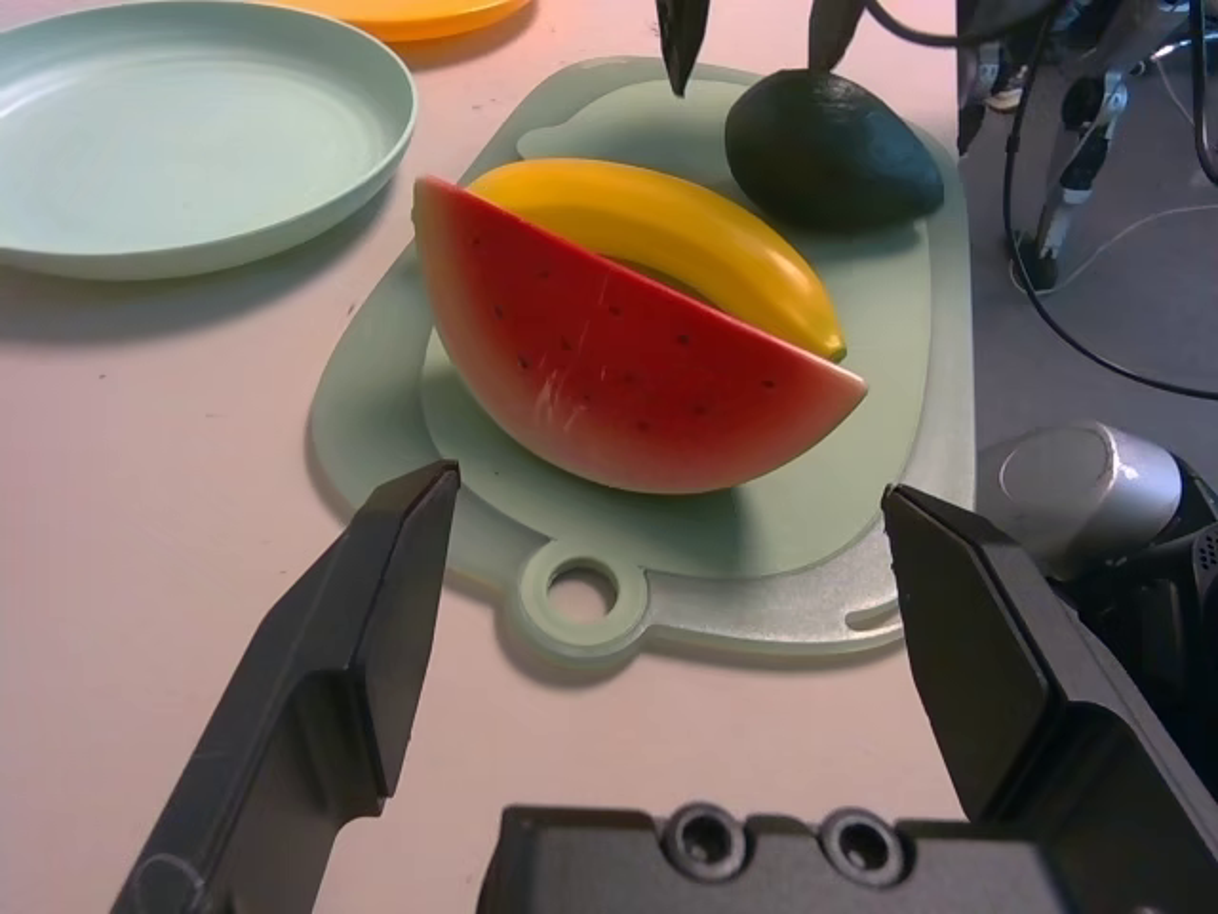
Prompt: If the red watermelon wedge at column 632, row 385 and the avocado at column 823, row 153 were slid sideways until both sat on one line of sight from the camera, which would be hidden behind the other, the avocado at column 823, row 153 or the red watermelon wedge at column 632, row 385?
Response: the avocado

Prompt: Trimming the image from the top edge downward, which of the avocado at column 823, row 153 or the red watermelon wedge at column 632, row 385 stays visible longer?
Response: the red watermelon wedge

Prompt: To find the avocado at column 823, row 153 in a copy of this photo flipped top-to-bottom, should you look on the right or left?
Response: right

Prompt: To find the avocado at column 823, row 153 in the image after spotting the red watermelon wedge at column 632, row 385, should I look left or right?
Response: right

